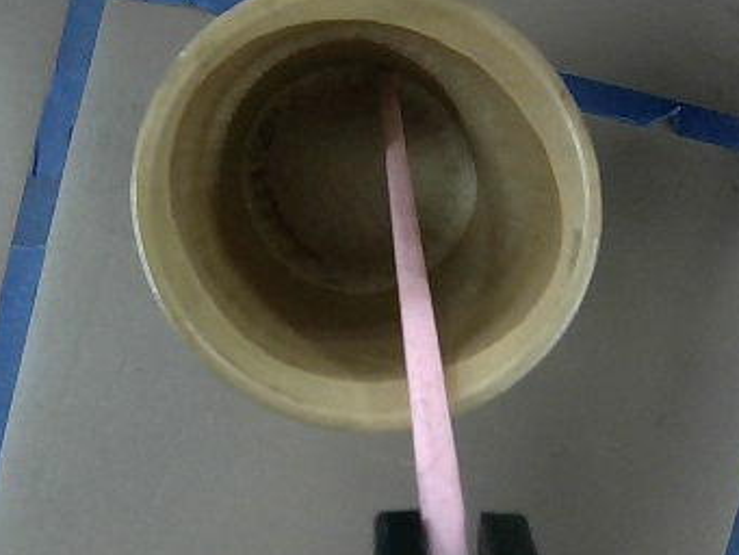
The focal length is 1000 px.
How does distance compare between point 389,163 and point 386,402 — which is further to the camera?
point 389,163

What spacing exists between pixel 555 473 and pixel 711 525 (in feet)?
0.175

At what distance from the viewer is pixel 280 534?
0.319m

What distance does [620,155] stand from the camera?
30.3cm

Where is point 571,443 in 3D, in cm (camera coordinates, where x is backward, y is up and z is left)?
(-31.7, -5.2, -6.3)

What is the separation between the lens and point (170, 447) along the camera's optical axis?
0.314 metres

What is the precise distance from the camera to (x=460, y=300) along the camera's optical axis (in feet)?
0.776

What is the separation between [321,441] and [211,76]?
0.524ft

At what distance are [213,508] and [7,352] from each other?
3.11 inches

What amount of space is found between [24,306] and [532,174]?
0.172 metres

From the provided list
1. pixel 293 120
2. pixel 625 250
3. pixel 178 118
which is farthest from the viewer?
pixel 625 250

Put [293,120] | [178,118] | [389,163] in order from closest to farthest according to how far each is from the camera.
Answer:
1. [178,118]
2. [389,163]
3. [293,120]

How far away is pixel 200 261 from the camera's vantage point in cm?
19.1

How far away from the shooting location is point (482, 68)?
18.5 centimetres

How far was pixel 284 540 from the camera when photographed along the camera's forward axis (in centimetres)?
31.9

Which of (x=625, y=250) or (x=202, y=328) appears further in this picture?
(x=625, y=250)

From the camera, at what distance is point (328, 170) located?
0.287 m

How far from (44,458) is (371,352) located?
0.144m

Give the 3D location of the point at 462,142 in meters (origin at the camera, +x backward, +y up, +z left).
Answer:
(-0.286, 0.039, -0.027)

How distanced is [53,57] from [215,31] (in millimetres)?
138

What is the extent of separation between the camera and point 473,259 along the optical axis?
0.259 metres

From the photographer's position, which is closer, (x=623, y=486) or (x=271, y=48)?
(x=271, y=48)

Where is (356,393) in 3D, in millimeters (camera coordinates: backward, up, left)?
(-189, -21, 2)
